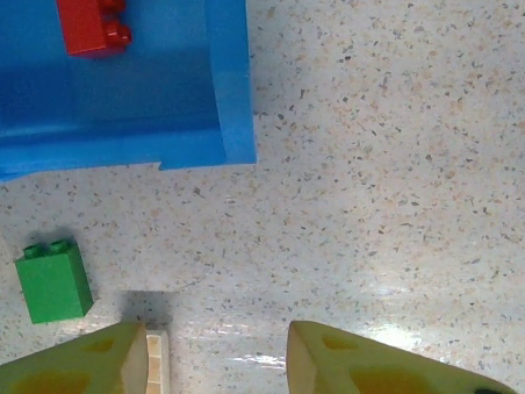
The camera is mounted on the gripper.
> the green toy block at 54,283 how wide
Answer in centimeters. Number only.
3.4
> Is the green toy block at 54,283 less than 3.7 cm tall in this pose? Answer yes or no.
Yes.
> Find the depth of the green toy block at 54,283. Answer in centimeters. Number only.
24.7
